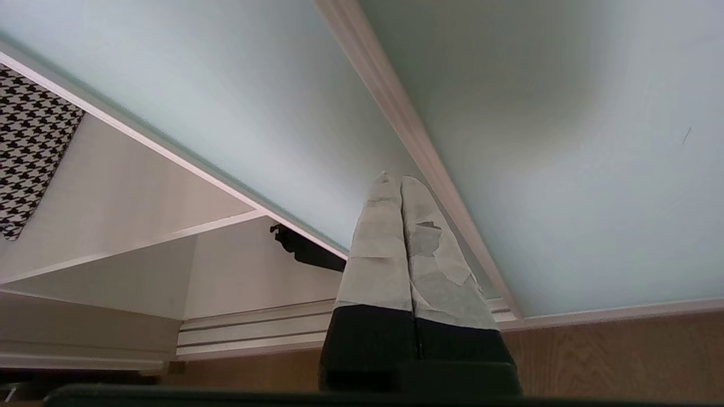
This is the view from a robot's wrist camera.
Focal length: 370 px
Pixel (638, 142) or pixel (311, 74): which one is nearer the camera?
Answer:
pixel (311, 74)
